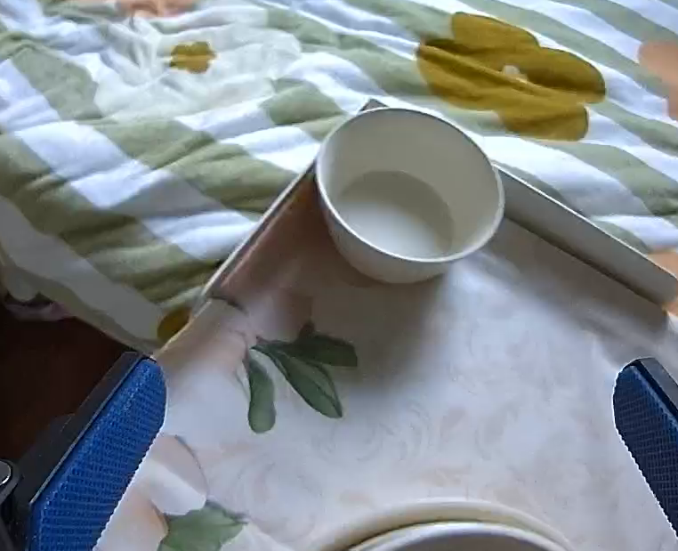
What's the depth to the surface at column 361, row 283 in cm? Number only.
33.3
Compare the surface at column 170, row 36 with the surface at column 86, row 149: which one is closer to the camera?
surface at column 86, row 149
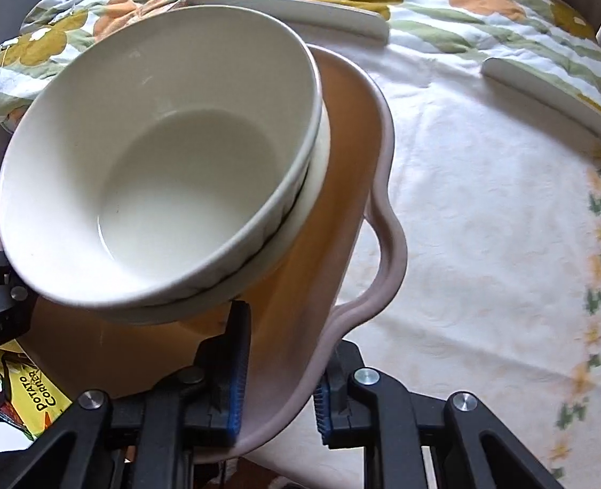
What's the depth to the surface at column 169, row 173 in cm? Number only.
12.2
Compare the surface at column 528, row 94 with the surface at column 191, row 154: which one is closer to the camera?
surface at column 191, row 154
